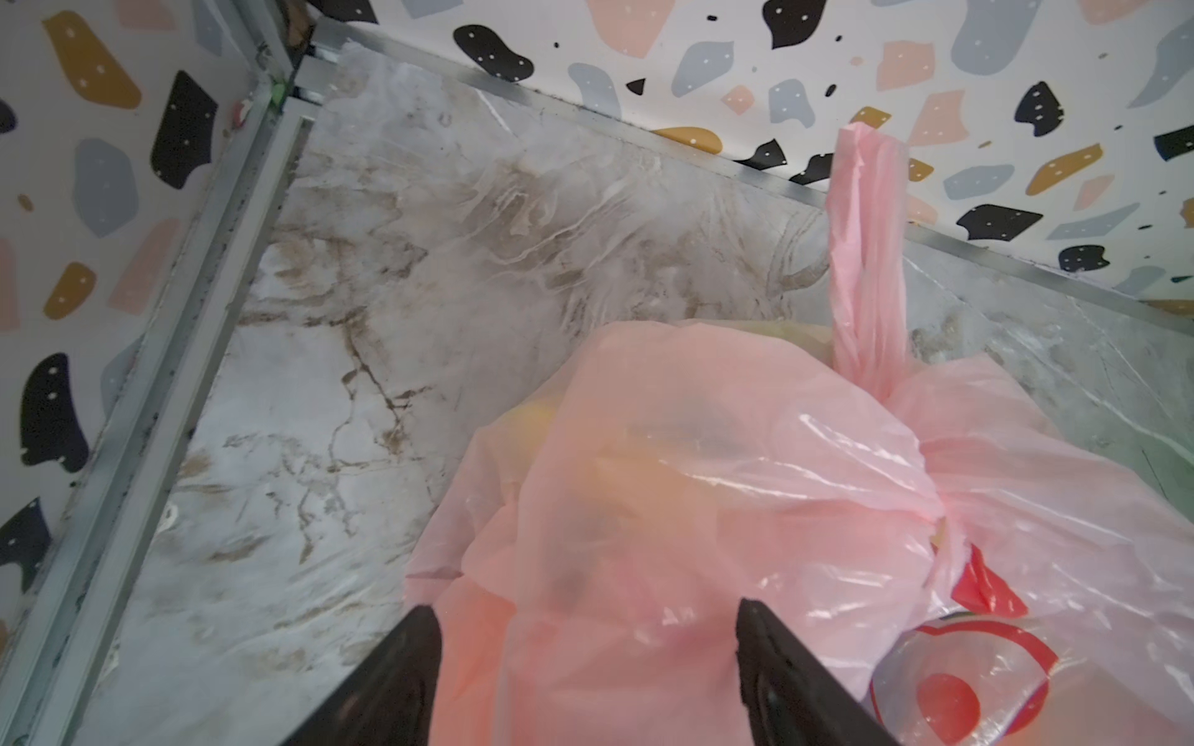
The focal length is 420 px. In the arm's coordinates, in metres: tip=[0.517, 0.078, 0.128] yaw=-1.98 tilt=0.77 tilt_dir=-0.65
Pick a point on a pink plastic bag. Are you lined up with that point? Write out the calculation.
Pink plastic bag: pixel (877, 493)
Spot straight below the gripper: (533, 577)
Error right in the picture ≈ 0.069 m
Error up in the picture ≈ 0.029 m
Picture right, in the arm's axes = (cos(yaw), sin(yaw)) = (cos(-1.98), sin(-1.98)) = (-0.398, -0.917)
Picture up, in the arm's axes = (-sin(yaw), cos(yaw)) = (0.917, -0.398)
Move = error right × picture right + error up × picture up = 0.069 × (-0.398, -0.917) + 0.029 × (0.917, -0.398) = (-0.001, -0.075) m
Goal = tip + move = (0.517, 0.078) + (-0.001, -0.075) = (0.516, 0.003) m
Distance to move = √((-0.001)² + (-0.075)²) = 0.075 m
Lined up (within 0.02 m)? 0.075 ≥ 0.02, so no
